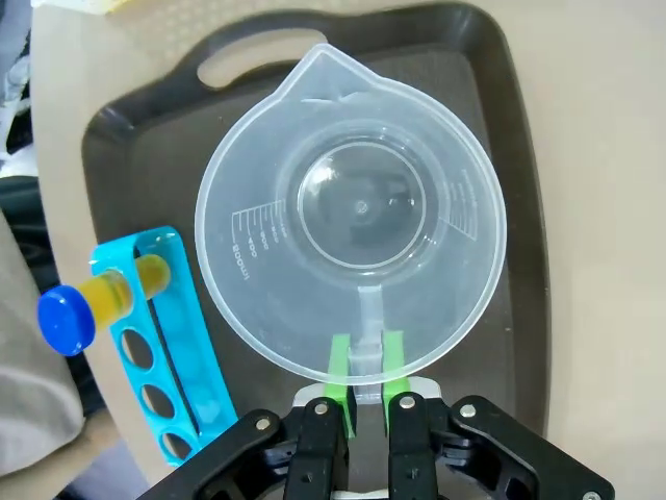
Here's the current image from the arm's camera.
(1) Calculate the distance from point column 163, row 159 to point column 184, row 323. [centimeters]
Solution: 11 cm.
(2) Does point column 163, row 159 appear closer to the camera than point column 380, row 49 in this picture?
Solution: No.
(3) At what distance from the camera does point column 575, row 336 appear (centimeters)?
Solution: 23 cm.
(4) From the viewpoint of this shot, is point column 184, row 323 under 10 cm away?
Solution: No.
